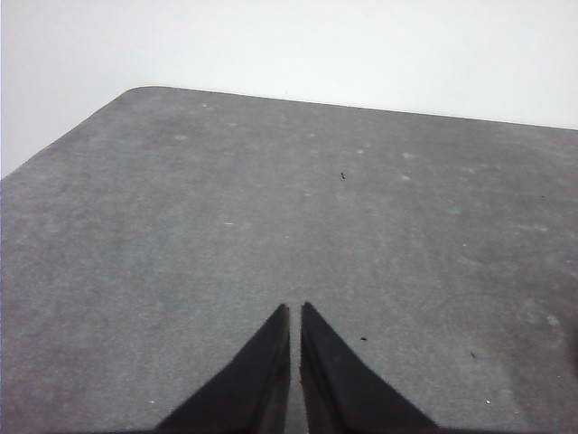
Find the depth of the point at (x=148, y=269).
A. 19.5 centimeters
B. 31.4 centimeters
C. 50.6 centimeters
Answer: B
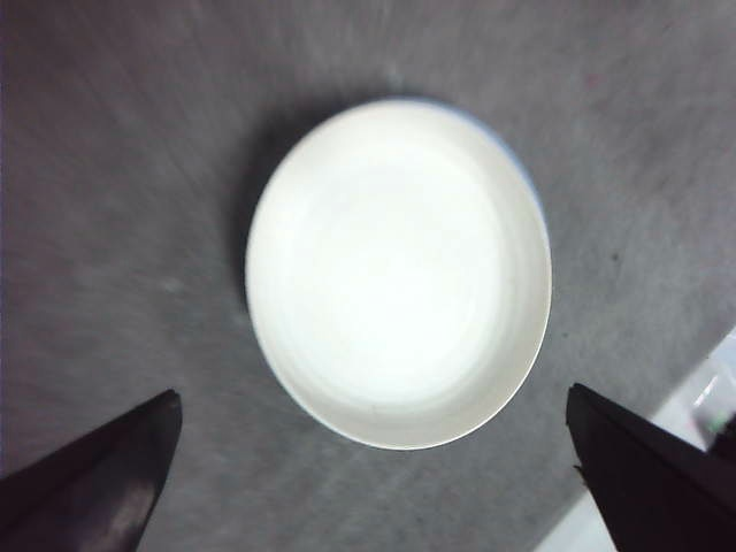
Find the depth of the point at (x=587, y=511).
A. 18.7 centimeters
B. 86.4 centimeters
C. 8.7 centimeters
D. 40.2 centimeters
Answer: D
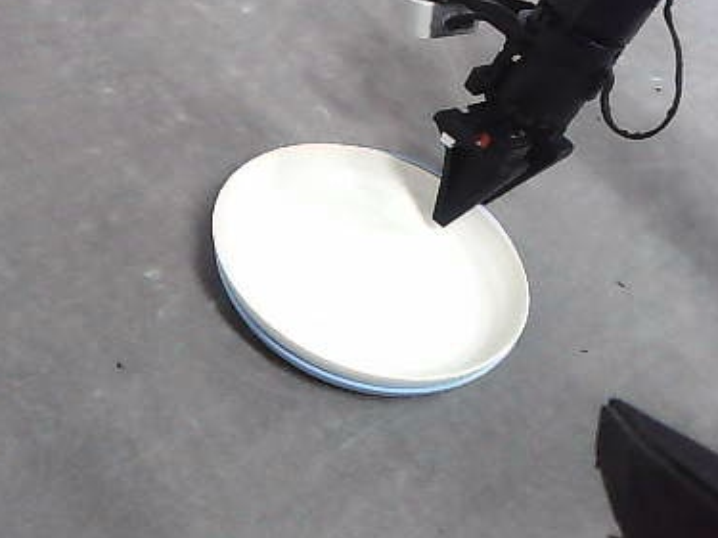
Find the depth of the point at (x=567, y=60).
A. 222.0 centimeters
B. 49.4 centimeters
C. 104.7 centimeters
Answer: B
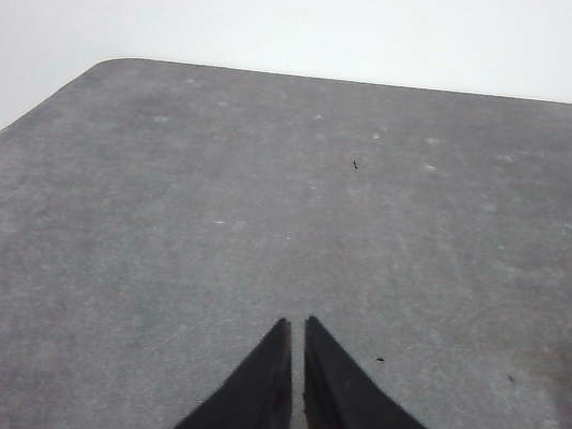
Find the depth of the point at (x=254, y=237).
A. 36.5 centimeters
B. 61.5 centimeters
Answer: A
